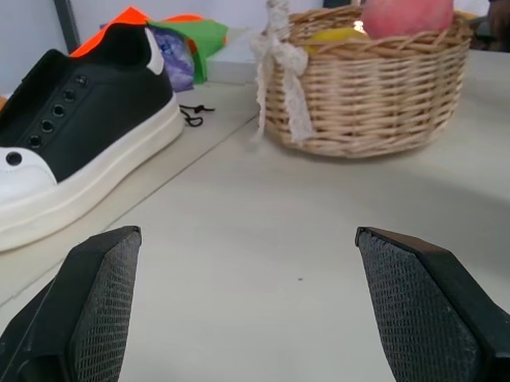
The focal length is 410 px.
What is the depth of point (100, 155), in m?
0.347
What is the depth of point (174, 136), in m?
0.431
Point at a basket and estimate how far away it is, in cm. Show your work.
Position in the image: (381, 96)
Opposite edges: (253, 46), (459, 94)
Apparent span = √((459 - 253)² + (94 - 46)²) = 212 px
Physical span ≈ 18.9 cm
Distance = focal length · physical span / apparent span = 410 · 18.9 / 212 = 36.6 cm
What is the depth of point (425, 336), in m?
0.073
